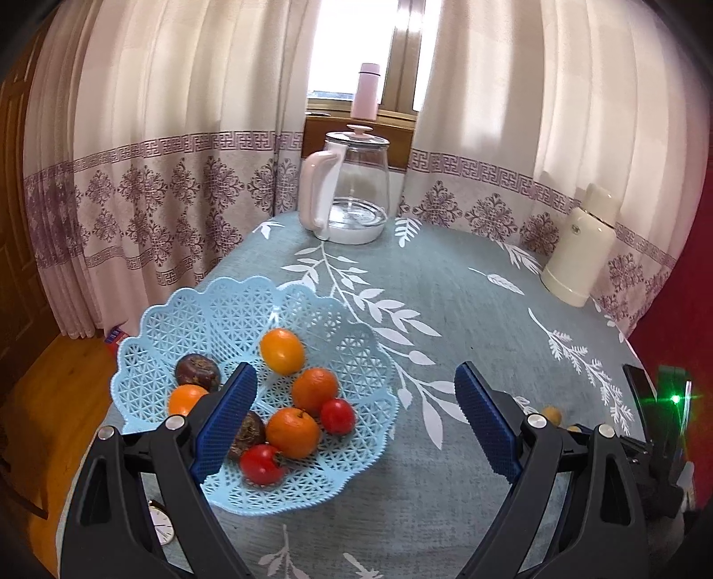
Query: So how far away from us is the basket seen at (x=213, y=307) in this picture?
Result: 24.2 centimeters.
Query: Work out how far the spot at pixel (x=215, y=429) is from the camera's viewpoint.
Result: 7.2 centimeters.
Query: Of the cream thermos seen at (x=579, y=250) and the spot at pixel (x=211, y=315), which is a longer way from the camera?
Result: The cream thermos seen at (x=579, y=250).
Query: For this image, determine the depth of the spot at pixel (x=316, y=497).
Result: 11.7 centimeters.
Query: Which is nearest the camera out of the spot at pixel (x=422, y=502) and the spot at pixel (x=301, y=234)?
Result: The spot at pixel (x=422, y=502).
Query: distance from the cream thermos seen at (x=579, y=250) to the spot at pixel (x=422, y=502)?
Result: 50.8 centimeters.
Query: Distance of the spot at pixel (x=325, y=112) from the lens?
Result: 64.6 centimeters.
